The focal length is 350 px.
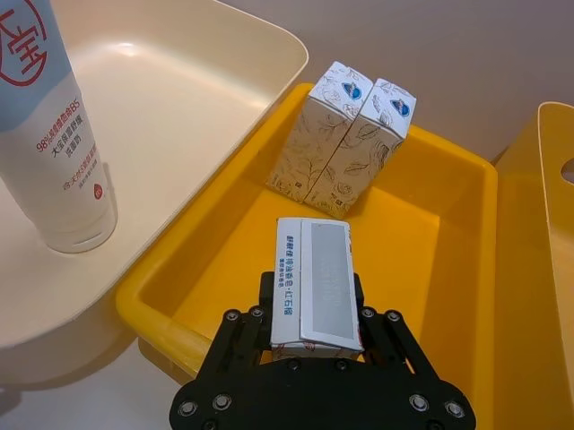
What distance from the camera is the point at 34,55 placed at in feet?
0.511

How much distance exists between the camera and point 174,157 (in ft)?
1.032

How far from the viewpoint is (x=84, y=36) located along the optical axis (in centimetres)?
37.0

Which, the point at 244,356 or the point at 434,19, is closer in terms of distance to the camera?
the point at 244,356

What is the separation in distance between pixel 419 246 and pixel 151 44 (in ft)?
1.177

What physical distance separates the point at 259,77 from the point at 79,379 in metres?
0.313

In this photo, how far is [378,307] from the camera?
263mm

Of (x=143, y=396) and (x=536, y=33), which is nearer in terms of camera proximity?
(x=143, y=396)

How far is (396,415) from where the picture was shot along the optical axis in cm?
10.5

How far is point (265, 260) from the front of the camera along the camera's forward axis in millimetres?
266

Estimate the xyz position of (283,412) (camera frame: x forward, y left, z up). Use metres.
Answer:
(0.106, 0.001, -0.060)

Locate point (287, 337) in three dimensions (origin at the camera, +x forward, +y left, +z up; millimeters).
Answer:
(137, 0, -48)

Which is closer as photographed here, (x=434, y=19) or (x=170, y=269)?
(x=170, y=269)

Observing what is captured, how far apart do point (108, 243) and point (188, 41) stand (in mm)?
249

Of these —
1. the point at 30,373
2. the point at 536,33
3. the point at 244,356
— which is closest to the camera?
the point at 244,356

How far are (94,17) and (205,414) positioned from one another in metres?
0.415

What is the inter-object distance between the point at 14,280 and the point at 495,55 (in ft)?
1.274

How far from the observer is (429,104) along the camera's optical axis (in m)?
0.331

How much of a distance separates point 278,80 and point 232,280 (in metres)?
0.222

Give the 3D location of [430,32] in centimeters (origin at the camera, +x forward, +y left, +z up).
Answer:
(29.2, -11.8, 15.3)

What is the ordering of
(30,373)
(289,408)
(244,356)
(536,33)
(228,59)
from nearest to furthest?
(289,408), (244,356), (30,373), (536,33), (228,59)

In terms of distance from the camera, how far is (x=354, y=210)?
1.032ft

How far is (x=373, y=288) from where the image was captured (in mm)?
272
